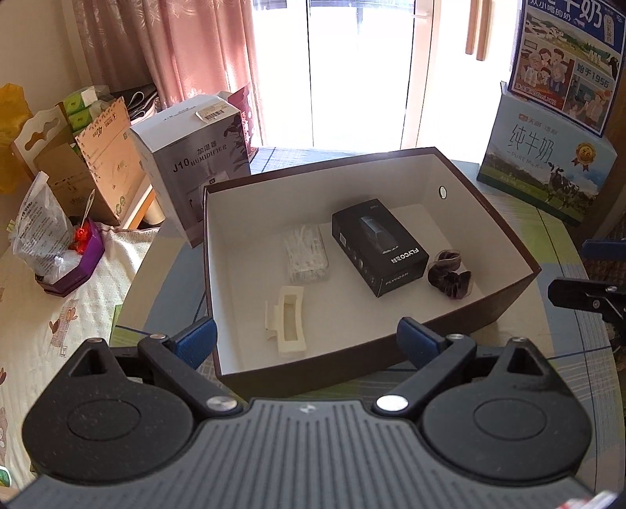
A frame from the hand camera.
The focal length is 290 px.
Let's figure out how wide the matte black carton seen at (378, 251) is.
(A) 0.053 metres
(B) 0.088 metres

(B)

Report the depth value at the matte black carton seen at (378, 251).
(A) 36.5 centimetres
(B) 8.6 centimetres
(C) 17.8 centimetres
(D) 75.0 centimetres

(A)

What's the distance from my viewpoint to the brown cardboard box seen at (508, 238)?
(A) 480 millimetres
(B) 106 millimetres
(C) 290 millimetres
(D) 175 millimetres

(C)

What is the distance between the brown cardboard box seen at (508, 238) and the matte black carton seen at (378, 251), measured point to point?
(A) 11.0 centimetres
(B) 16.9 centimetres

(B)

